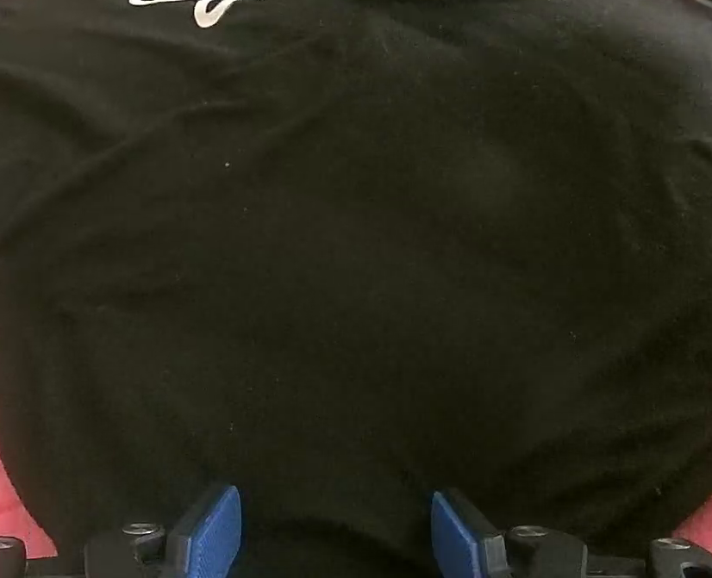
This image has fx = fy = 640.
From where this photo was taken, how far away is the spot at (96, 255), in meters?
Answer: Looks like 0.200m.
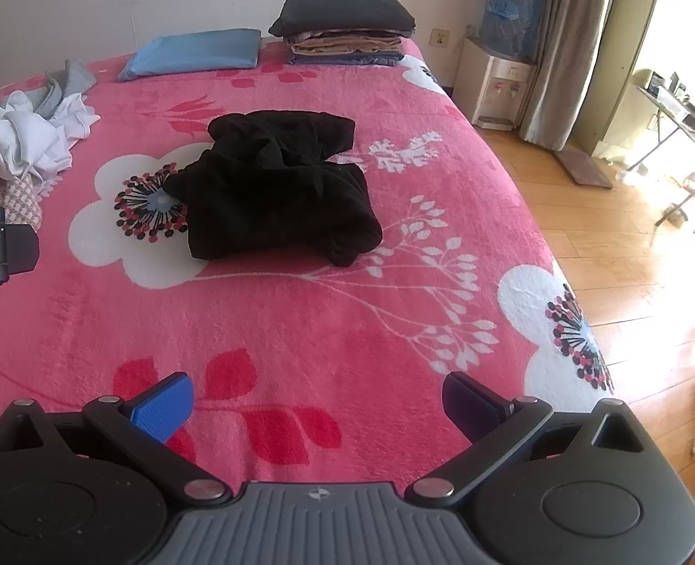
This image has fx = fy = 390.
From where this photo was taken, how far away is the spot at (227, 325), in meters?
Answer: Looks like 0.341m.
